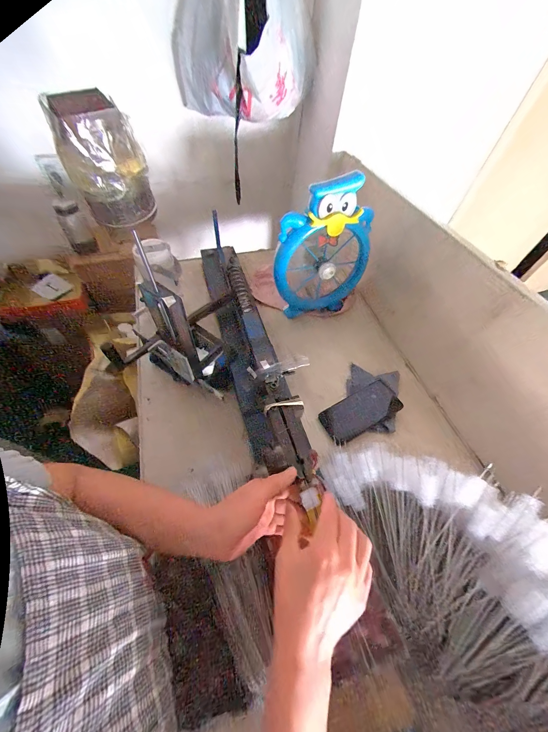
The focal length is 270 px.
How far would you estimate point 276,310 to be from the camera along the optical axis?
2.389 ft

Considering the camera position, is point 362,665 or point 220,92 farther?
point 220,92

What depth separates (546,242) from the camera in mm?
1699

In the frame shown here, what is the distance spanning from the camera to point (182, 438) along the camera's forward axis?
1.760ft

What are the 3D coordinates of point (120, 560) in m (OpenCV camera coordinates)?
(-0.147, 0.185, 0.257)

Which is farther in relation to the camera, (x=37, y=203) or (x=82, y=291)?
(x=82, y=291)

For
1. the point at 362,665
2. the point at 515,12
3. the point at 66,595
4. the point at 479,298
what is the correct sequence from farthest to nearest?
the point at 515,12
the point at 479,298
the point at 362,665
the point at 66,595

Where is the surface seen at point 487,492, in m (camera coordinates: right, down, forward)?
(0.262, 0.155, 0.331)

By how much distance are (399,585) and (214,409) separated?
1.318 feet

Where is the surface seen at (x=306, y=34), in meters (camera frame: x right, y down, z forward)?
(0.076, -0.780, 0.635)

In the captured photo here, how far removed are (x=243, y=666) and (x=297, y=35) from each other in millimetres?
1172

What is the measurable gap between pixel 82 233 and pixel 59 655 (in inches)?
43.73

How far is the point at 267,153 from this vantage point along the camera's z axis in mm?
881

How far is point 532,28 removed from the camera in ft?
2.650

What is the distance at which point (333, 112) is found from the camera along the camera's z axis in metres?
0.868

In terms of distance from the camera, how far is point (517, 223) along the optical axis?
172.5 cm

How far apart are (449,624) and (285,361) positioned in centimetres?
39.8

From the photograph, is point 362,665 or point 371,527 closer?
point 362,665

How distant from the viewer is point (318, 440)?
533 millimetres

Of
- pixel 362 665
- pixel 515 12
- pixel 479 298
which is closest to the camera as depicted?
pixel 362 665

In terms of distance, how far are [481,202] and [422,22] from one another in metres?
1.432

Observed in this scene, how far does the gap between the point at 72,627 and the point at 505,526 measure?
0.440 metres

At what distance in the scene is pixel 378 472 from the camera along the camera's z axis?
1.339 feet
